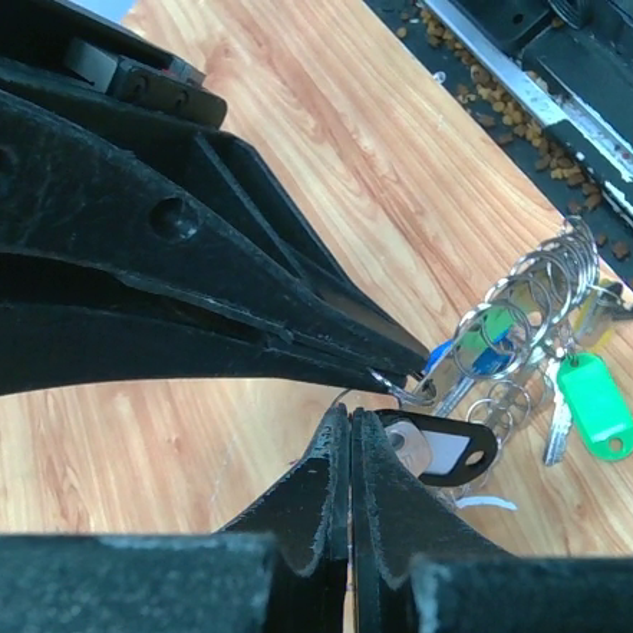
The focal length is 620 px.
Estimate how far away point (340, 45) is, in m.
0.410
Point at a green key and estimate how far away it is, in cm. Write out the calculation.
Position in the image: (590, 391)
Endpoints: (573, 418), (621, 395)
Size in pixels = √((621 - 573)² + (418 - 395)²) = 53 px
Physical size ≈ 2.2 cm
Depth = focal length · physical size / size in pixels = 620 · 2.2 / 53 = 25.7 cm
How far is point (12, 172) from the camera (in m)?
0.085
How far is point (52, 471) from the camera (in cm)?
45.3
